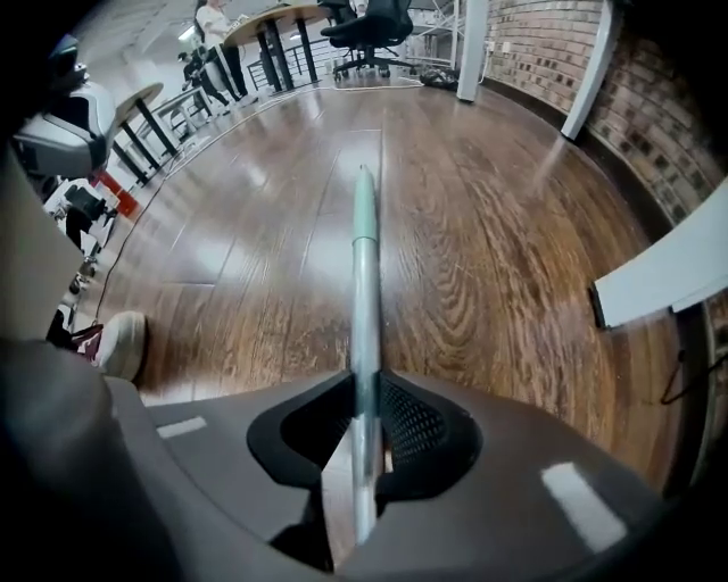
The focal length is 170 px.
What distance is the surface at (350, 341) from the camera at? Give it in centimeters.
I'd say 11.6 centimeters.
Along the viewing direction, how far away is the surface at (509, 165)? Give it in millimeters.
I'd say 184 millimeters.
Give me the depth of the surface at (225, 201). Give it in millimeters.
206 millimeters.
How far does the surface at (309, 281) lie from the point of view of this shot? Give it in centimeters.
Close to 13.7 centimeters.
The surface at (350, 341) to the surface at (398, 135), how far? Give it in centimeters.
Approximately 31.6 centimeters.
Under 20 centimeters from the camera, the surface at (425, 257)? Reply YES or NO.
YES.
